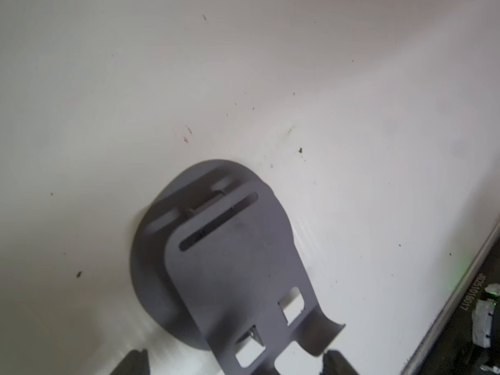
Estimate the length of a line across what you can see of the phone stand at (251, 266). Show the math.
Actual size ≈ 7.3 cm
Edge pixels: (178, 339), (291, 227)
Apparent size = √((291 − 178)² + (339 − 227)²) = 159 px
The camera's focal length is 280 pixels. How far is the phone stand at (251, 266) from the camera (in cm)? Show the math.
Distance = focal length × actual size / apparent size = 280 × 7.3 / 159 = 12.9 cm
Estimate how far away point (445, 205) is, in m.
0.229
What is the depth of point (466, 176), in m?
0.244
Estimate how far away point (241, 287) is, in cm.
12.3
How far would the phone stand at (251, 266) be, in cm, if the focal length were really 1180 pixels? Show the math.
Distance = focal length × actual size / apparent size = 1180 × 7.3 / 159 = 54.2 cm
